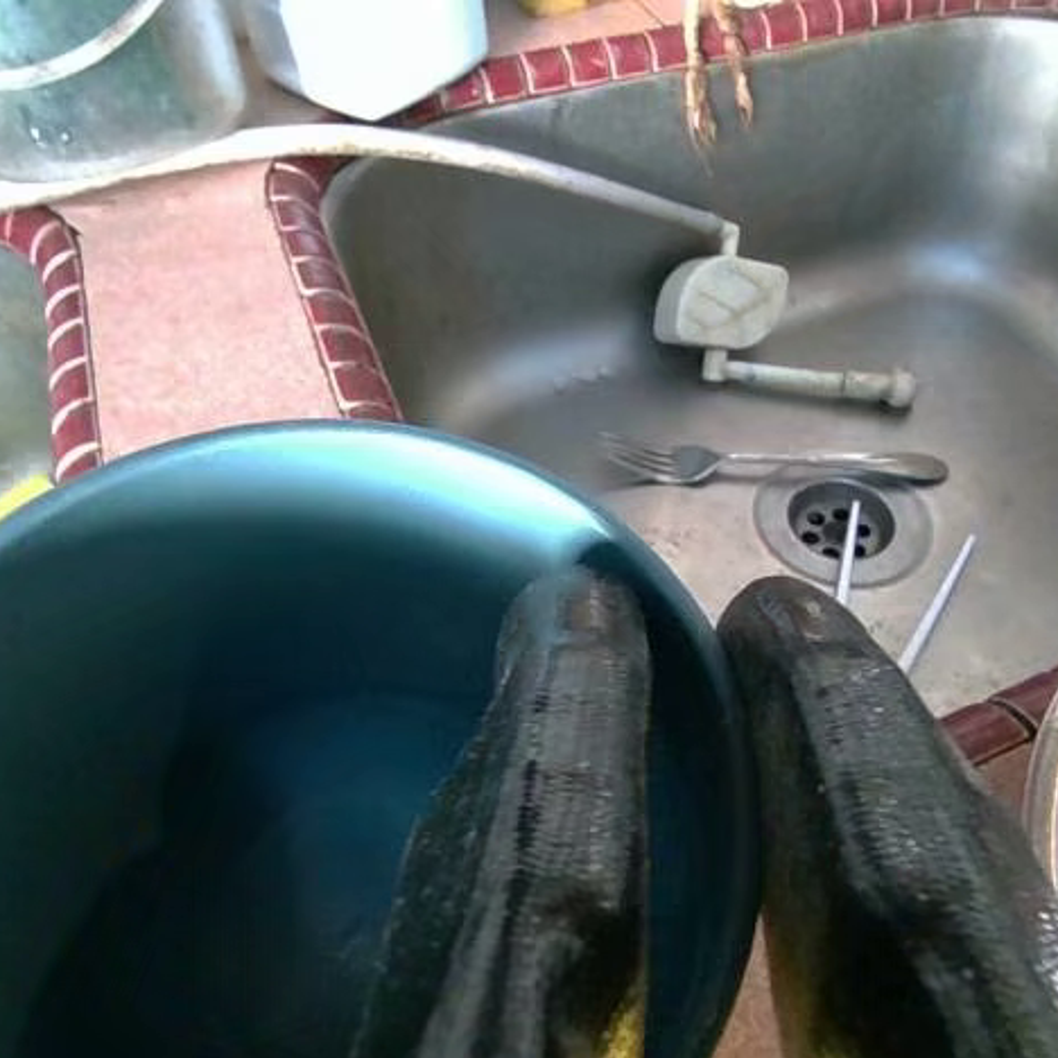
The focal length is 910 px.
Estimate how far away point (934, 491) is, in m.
0.46
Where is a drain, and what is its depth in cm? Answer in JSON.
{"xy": [801, 507], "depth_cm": 44.8}
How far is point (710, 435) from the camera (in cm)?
47.4
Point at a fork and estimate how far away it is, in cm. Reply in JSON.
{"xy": [681, 464], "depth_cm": 45.9}
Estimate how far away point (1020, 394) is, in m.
0.49
